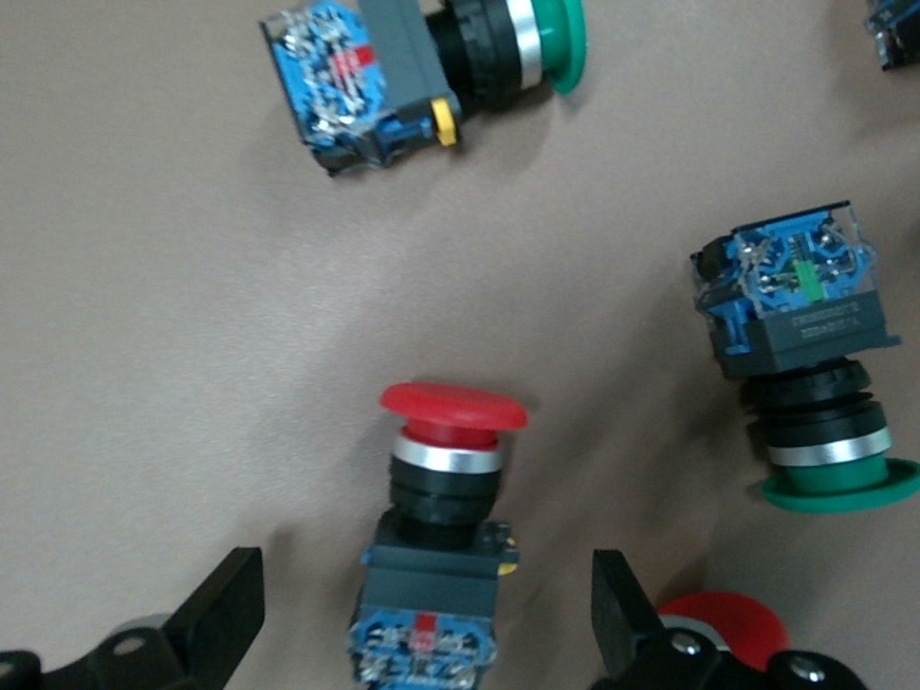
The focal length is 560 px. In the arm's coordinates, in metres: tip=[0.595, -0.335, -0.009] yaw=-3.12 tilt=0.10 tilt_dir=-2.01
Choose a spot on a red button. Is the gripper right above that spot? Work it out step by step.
Red button: pixel (437, 538)
Spot straight below the gripper: (429, 561)
Error right in the image ~ 0.002 m
Error up in the image ~ 0.016 m
Image right, in the arm's axes = (cos(yaw), sin(yaw)) = (cos(-3.12), sin(-3.12)) = (-1.000, -0.022)
Image up, in the arm's axes = (-sin(yaw), cos(yaw)) = (0.022, -1.000)
Move = error right * image right + error up * image up = 0.002 * (-1.000, -0.022) + 0.016 * (0.022, -1.000) = (-0.002, -0.016) m
Target = tip + move = (0.595, -0.335) + (-0.002, -0.016) = (0.593, -0.351) m
Length of the move = sqrt((-0.002)**2 + (-0.016)**2) = 0.016 m
Lined up (within 0.02 m)? 0.016 < 0.02, so yes
